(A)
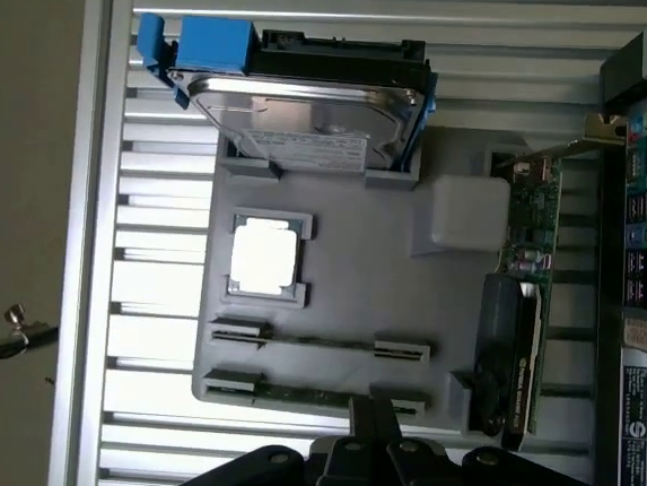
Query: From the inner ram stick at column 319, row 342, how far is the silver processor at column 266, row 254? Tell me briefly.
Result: Somewhere around 7.0 cm.
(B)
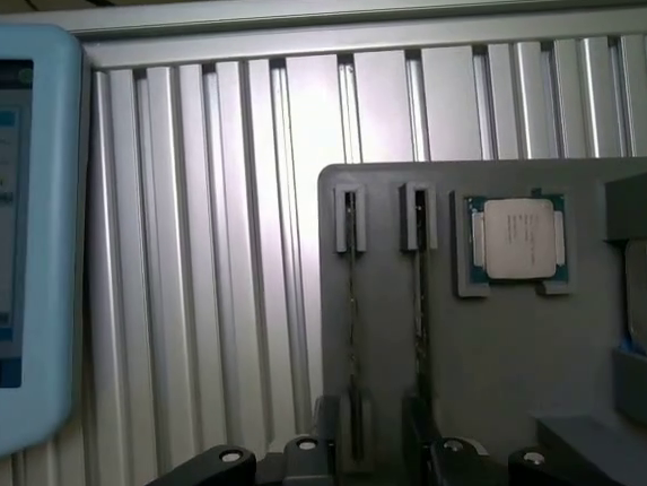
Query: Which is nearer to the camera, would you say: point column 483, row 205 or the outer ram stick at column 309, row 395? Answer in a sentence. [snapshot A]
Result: Point column 483, row 205 is in front.
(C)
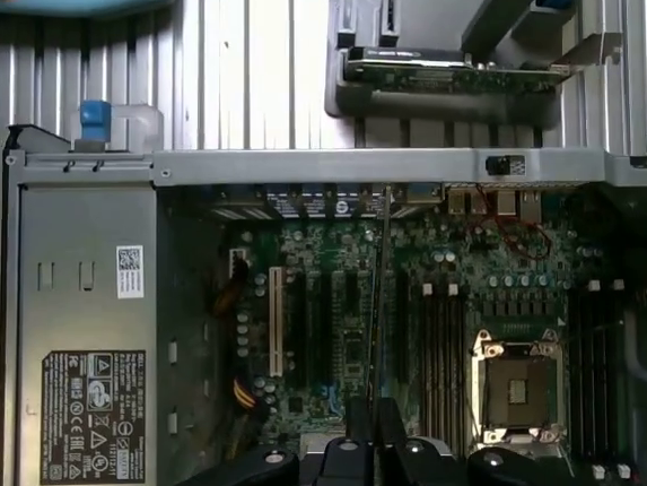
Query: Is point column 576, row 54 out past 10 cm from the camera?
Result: yes
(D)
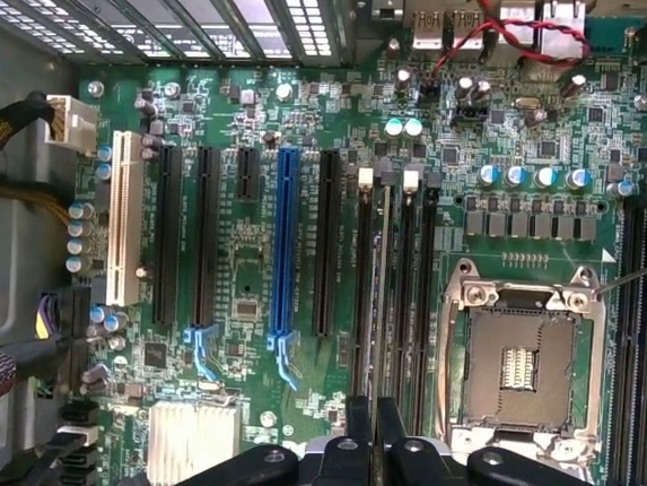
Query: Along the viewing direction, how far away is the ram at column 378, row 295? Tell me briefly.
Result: Looks like 21.6 cm.
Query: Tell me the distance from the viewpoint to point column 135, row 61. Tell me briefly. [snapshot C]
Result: 39.2 cm.
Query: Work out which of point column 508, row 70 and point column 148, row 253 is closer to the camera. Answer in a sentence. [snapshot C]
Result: Point column 148, row 253 is the nearer one.
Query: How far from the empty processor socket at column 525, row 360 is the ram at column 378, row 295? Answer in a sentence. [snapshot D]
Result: I'd say 7.8 cm.
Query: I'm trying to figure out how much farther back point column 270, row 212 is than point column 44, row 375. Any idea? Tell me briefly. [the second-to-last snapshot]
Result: 9.5 cm.
